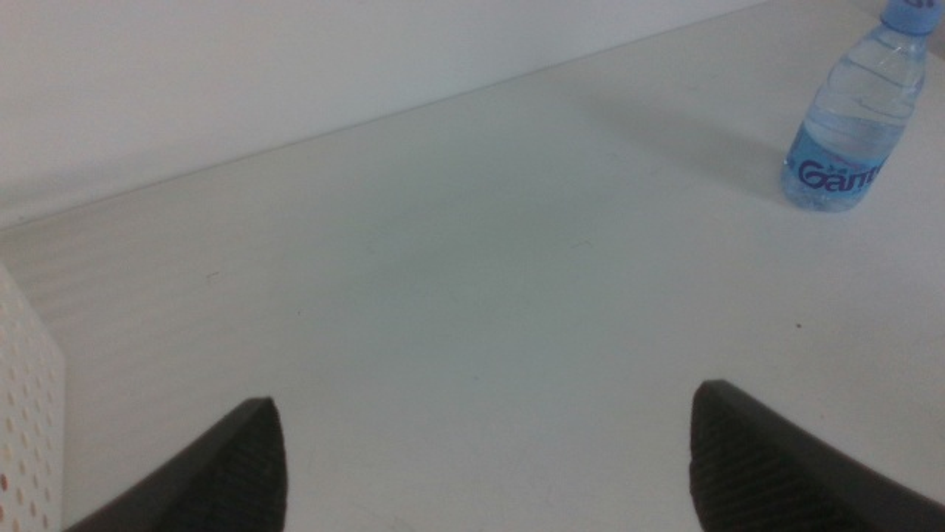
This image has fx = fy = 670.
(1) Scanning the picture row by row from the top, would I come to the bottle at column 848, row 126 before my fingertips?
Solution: Yes.
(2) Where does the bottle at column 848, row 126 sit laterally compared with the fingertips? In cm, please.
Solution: 25.6 cm to the right, more or less.
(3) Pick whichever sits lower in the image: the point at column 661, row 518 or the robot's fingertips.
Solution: The point at column 661, row 518 is lower in the image.
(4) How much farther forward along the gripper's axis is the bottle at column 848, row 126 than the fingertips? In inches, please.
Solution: Looks like 14.4 in.
